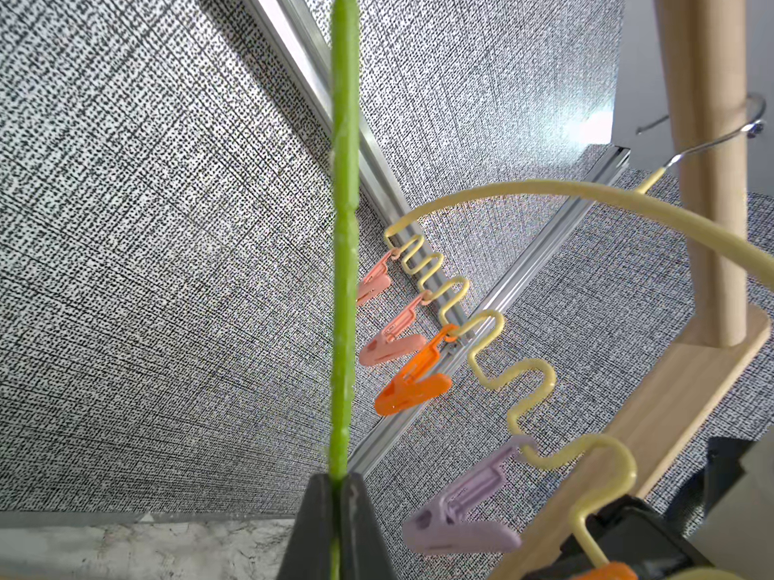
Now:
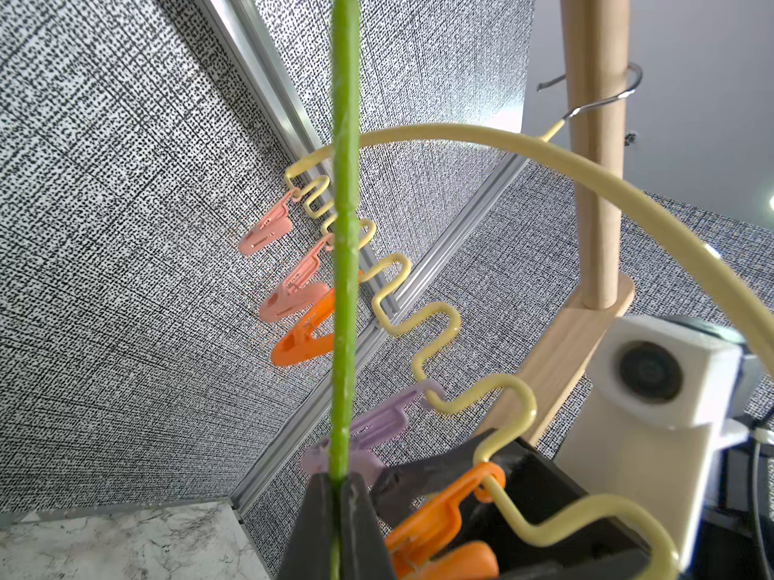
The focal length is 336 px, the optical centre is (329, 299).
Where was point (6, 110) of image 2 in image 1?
[148, 186]
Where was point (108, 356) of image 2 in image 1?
[209, 381]
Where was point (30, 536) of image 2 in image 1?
[147, 535]
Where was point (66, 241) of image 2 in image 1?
[184, 285]
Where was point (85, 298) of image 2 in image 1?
[195, 331]
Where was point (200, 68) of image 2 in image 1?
[292, 131]
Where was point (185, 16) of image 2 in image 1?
[282, 92]
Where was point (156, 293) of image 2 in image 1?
[249, 325]
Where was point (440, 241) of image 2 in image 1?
[519, 263]
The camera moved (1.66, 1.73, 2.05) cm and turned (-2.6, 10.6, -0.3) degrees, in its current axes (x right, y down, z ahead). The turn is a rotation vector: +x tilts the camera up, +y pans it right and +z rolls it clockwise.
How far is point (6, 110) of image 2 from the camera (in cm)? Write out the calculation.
In image 1: (148, 186)
Lens distortion: small, but non-square pixels can throw off triangulation
Depth by eye ≈ 22.4 cm
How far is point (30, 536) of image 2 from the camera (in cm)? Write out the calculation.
In image 1: (147, 535)
Lens distortion: small, but non-square pixels can throw off triangulation
Depth by eye ≈ 33.1 cm
